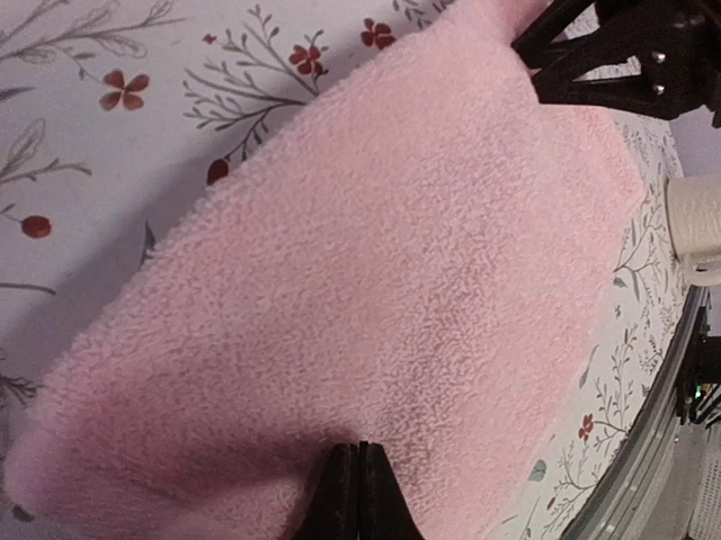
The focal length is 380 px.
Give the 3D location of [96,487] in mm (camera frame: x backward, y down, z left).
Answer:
(-63, 51, 59)

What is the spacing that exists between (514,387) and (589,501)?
0.160m

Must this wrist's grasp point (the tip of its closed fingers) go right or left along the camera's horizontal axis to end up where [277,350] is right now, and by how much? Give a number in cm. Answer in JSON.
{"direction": "left", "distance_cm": 1.9}

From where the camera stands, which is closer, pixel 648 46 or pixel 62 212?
pixel 62 212

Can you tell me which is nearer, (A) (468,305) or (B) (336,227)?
(B) (336,227)

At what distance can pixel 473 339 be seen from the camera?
0.118 meters

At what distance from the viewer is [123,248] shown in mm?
81

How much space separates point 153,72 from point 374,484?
4.58 inches

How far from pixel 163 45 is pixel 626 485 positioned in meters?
0.394

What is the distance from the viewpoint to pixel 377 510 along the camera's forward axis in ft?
0.207

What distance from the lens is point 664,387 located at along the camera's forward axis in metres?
0.277

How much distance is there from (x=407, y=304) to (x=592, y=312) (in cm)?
11.0

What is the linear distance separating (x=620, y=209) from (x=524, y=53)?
109mm

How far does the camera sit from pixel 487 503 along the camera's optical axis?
0.390ft

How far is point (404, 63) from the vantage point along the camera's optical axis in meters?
0.112

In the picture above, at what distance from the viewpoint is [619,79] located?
0.144 m

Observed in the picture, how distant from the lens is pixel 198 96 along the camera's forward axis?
9.3 cm

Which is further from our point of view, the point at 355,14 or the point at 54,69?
the point at 355,14

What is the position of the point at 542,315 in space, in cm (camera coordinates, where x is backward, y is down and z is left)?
(-13.8, 2.0, -7.3)

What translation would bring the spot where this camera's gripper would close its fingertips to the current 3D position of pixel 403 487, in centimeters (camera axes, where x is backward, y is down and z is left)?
(-0.5, 1.3, -1.3)

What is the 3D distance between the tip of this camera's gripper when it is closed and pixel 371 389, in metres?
0.019

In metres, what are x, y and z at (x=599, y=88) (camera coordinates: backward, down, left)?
(-0.145, -0.085, -0.116)

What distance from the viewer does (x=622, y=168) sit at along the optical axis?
0.194m

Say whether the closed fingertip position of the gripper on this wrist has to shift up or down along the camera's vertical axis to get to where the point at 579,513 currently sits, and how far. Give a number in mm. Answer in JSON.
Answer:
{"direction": "down", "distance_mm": 107}

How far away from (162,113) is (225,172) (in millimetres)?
24
